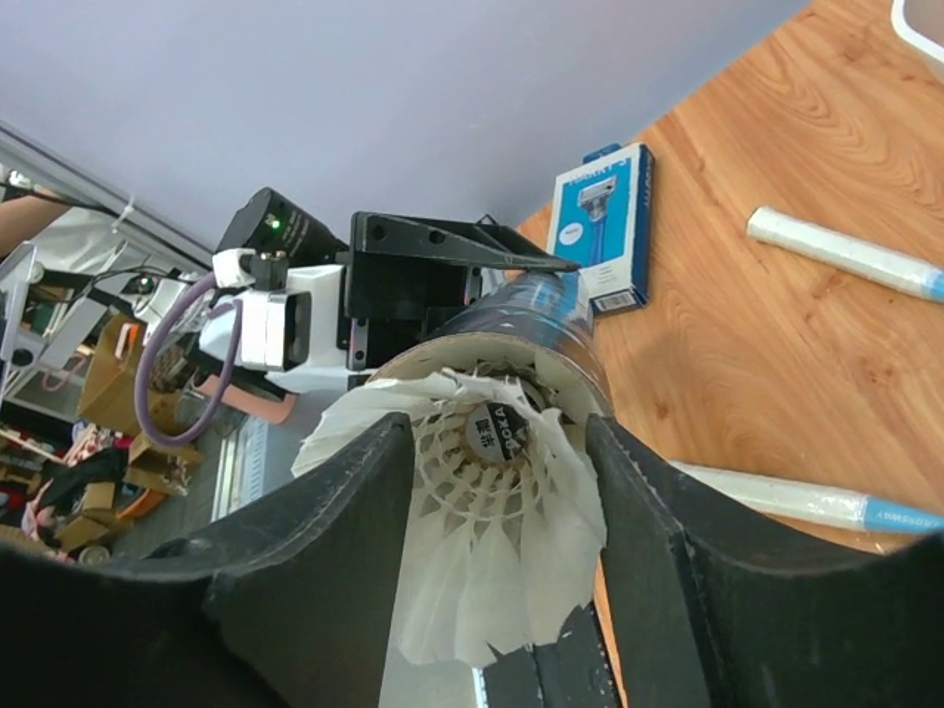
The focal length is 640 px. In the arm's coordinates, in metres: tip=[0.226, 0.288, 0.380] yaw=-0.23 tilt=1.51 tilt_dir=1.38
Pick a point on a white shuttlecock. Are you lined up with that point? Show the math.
White shuttlecock: at (505, 515)
Going straight down, the gripper lands at: (846, 659)
Offset right in the picture: about -0.007 m
Offset up in the picture: about -0.015 m, ignoring height (the point only appears above the landing spot because of the viewpoint)
Picture right, in the arm's axes = (cos(yaw), sin(yaw)) = (cos(-0.23), sin(-0.23)) = (0.974, -0.228)
Picture up, in the arm's axes = (-sin(yaw), cos(yaw)) = (0.228, 0.974)
Move = offset right * picture right + offset up * picture up = -0.007 * (0.974, -0.228) + (-0.015) * (0.228, 0.974) = (-0.010, -0.013) m
New position = tip + move = (0.226, 0.288) + (-0.010, -0.013) = (0.216, 0.275) m
Distance to move = sqrt((-0.010)^2 + (-0.013)^2) = 0.016 m
Lined up (within 0.02 m)? 0.016 < 0.02, so yes
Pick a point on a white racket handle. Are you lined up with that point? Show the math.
White racket handle: at (878, 264)
Going straight down, the gripper lands at: (846, 659)
Offset right in the picture: about 0.104 m
Offset up in the picture: about 0.254 m
Picture right, in the arm's axes = (cos(yaw), sin(yaw)) = (cos(-0.23), sin(-0.23)) = (0.974, -0.228)
Picture up, in the arm's axes = (-sin(yaw), cos(yaw)) = (0.228, 0.974)
Move = offset right * picture right + offset up * picture up = 0.104 * (0.974, -0.228) + 0.254 * (0.228, 0.974) = (0.159, 0.224) m
New position = tip + move = (0.226, 0.288) + (0.159, 0.224) = (0.385, 0.512) m
Distance to move = sqrt(0.159^2 + 0.224^2) = 0.275 m
Lined up (within 0.02 m)? 0.275 >= 0.02, so no
